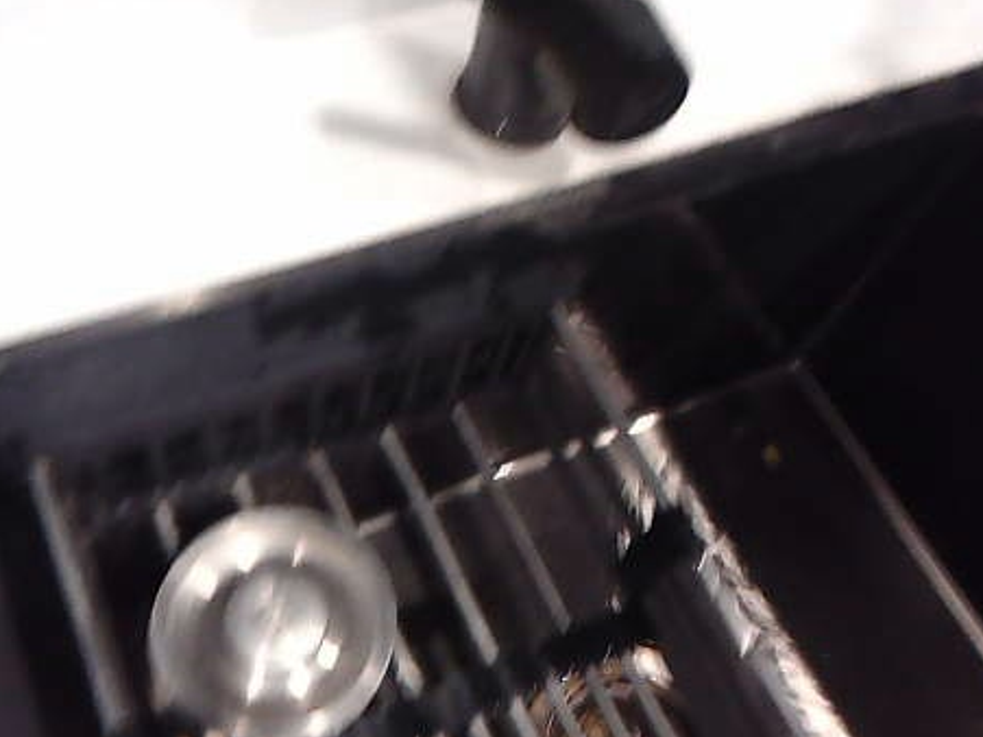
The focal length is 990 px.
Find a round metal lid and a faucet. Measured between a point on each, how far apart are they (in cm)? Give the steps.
Round metal lid: pixel (273, 620), depth ≈ 34.8 cm
Faucet: pixel (569, 49), depth ≈ 29.0 cm
Gap in the image plane ≈ 20.5 cm
Depth gap = 34.8 − 29.0 = 5.8 cm
Total distance = √(gap in the image plane² + depth gap²) = √(20.5² + 5.8²) = 21.3 cm
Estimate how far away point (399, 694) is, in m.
0.36
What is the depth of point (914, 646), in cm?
53.3
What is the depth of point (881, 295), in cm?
53.6
